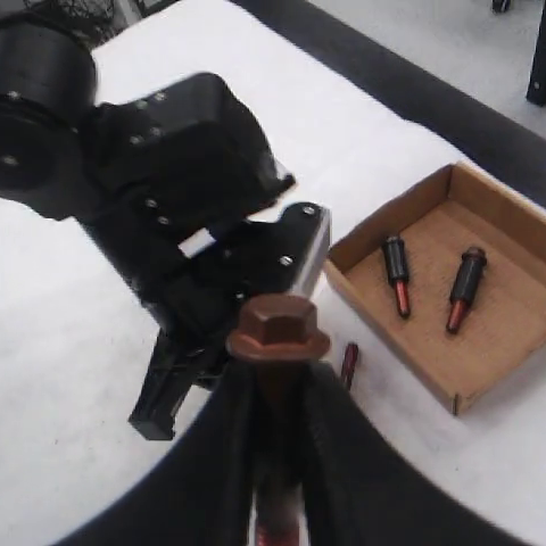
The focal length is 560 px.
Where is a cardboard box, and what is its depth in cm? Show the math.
Position in the image: (534, 290)
Edge pixels: (387, 346), (533, 207)
Size in the image = sqrt((533 - 387)^2 + (346 - 207)^2) = 202 px
Actual size ≈ 16.3 cm
Distance from the camera = focal length * actual size / size in the image = 560 * 16.3 / 202 = 45.2 cm
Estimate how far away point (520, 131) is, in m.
0.549
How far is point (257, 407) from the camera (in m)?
0.102
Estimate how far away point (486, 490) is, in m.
0.377
